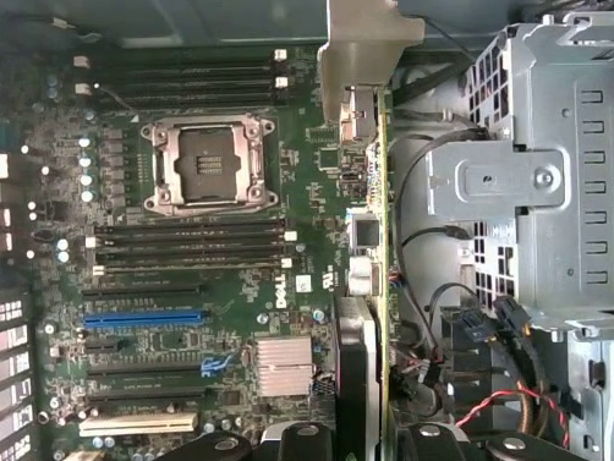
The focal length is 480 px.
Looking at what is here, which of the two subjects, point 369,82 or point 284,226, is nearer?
point 369,82

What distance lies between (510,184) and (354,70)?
0.620ft

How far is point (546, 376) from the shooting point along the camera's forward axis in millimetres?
285

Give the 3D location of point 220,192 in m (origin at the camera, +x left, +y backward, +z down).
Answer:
(0.065, -0.376, -0.029)

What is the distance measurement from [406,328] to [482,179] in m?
0.14

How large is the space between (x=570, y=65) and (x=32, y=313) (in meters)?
0.42

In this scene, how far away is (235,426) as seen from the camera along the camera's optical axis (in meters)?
0.38

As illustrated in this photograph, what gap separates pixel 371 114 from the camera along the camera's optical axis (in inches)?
5.80

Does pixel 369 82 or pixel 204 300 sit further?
pixel 204 300

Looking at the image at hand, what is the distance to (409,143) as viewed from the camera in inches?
15.16

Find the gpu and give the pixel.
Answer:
(358, 355)

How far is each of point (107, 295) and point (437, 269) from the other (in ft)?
0.85

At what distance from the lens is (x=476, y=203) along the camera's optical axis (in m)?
0.29

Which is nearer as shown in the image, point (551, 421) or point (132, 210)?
point (551, 421)

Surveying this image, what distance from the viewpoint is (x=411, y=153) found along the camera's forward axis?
38.4 centimetres

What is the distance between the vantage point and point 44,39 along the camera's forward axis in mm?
358

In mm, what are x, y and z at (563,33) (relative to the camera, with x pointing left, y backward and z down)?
(-134, -246, -103)

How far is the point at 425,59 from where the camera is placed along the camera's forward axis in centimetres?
38.7
